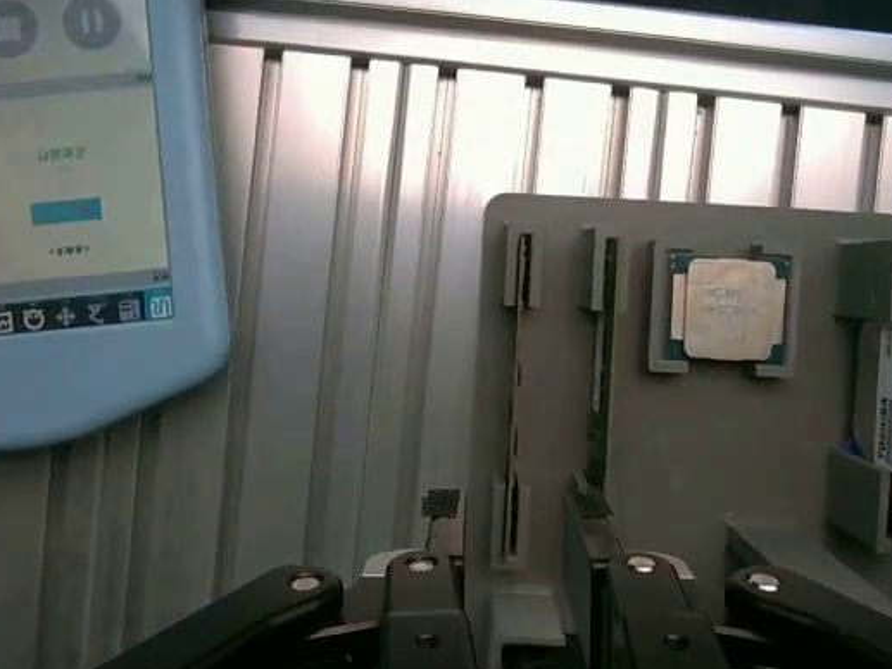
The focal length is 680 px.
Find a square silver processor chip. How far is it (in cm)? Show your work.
Pixel: (727, 300)
Endpoints: (673, 310), (784, 310)
Size in the image = 784 - 673 = 111 px
Physical size ≈ 4.8 cm
Distance = focal length * physical size / size in the image = 680 * 4.8 / 111 = 29.4 cm
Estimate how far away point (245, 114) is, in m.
0.31
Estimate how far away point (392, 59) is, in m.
0.31
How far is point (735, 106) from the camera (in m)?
0.31
